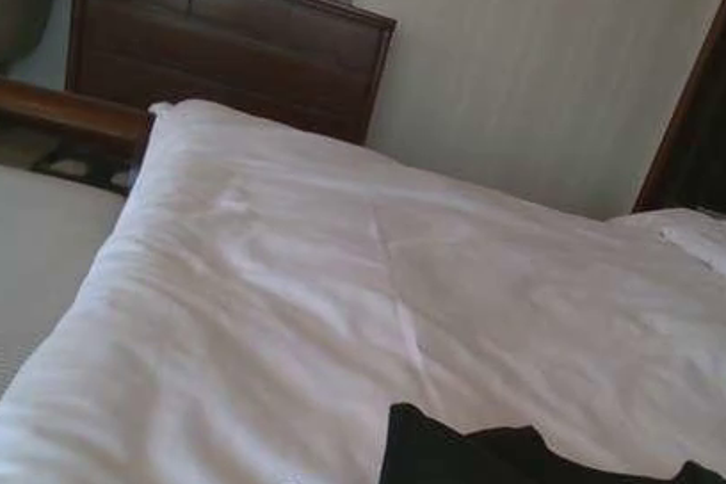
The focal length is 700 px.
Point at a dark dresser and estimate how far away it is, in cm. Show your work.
Pixel: (173, 24)
Opposite edges: (74, 7), (380, 72)
Size in pixels = sqrt((380 - 74)^2 + (72 - 7)^2) = 313 px
Real size: about 113.1 cm
Depth = focal length * real size / size in pixels = 700 * 113.1 / 313 = 252.9 cm
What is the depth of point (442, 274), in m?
0.86
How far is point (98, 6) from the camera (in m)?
2.51
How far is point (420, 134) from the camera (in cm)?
339.6
